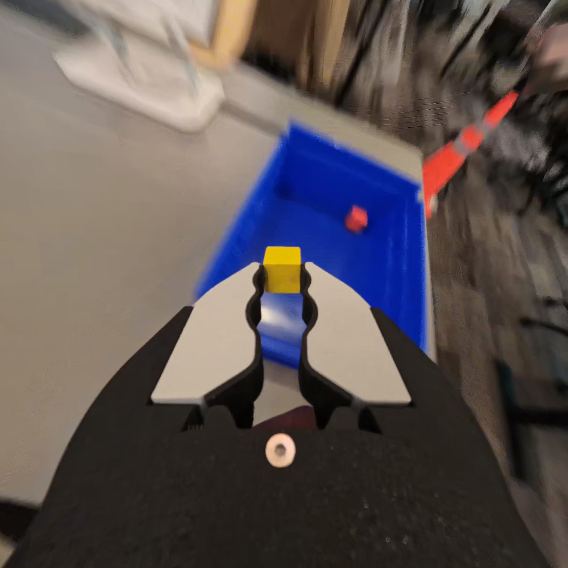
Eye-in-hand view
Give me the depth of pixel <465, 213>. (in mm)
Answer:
about 1925 millimetres
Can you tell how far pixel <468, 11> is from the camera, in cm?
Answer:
about 416.1 centimetres
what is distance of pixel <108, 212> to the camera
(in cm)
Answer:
about 30.3 centimetres
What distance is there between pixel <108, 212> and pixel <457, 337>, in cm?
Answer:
about 163.1 centimetres
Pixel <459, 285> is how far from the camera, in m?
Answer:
about 1.537 metres
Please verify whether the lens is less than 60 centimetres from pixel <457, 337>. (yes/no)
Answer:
no
